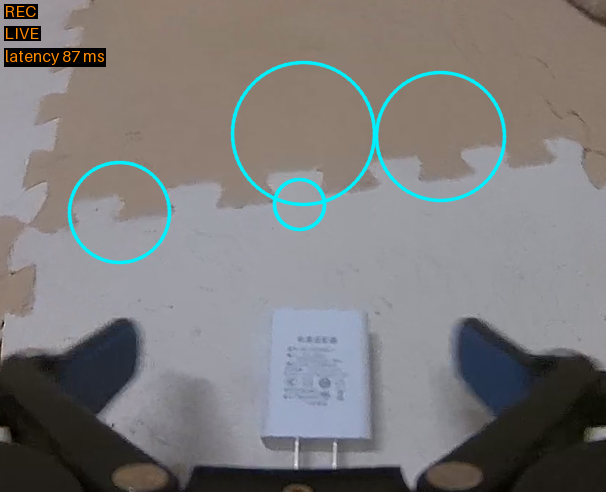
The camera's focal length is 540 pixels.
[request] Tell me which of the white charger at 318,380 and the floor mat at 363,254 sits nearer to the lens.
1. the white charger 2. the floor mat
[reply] 1
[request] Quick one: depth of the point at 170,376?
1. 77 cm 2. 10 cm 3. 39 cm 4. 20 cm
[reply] 4
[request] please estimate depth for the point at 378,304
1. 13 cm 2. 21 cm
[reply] 2
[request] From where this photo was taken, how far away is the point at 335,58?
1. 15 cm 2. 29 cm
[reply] 2
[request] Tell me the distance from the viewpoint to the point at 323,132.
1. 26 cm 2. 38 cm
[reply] 1
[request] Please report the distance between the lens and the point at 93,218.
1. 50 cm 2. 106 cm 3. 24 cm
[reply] 3
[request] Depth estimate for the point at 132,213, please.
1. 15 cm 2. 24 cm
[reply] 2
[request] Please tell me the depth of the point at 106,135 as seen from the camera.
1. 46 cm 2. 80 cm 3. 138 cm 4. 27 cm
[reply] 4
